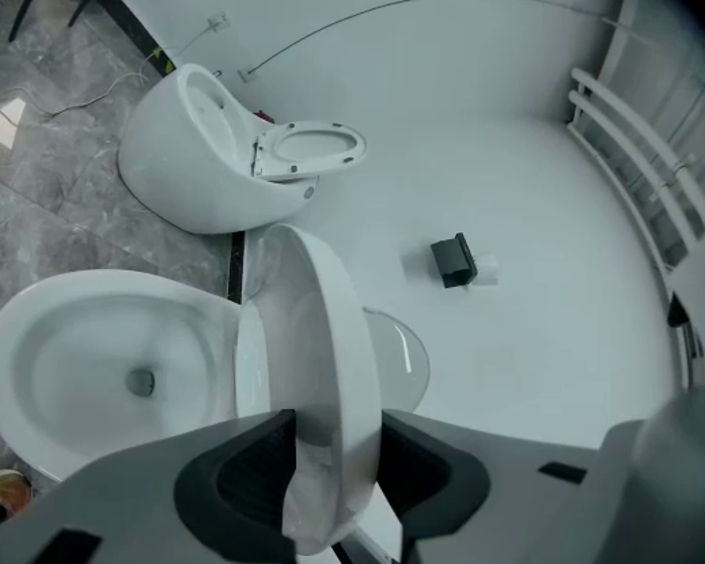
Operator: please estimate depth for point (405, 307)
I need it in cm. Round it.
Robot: 80 cm
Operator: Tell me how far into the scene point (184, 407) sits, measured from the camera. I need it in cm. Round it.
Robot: 33 cm
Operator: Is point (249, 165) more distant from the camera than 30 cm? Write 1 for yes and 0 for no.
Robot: 1
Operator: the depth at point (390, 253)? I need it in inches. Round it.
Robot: 35 in
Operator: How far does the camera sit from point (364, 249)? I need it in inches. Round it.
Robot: 36 in
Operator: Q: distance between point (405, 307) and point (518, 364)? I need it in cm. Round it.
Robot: 50 cm
